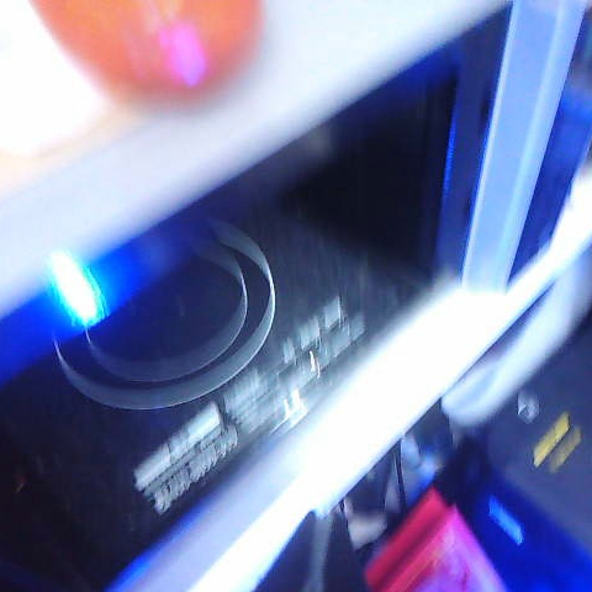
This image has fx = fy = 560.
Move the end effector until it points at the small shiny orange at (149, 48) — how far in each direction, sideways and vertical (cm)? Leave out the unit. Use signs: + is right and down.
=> (-6.3, -6.2)
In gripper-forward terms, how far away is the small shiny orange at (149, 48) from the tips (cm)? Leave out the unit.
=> 12.5
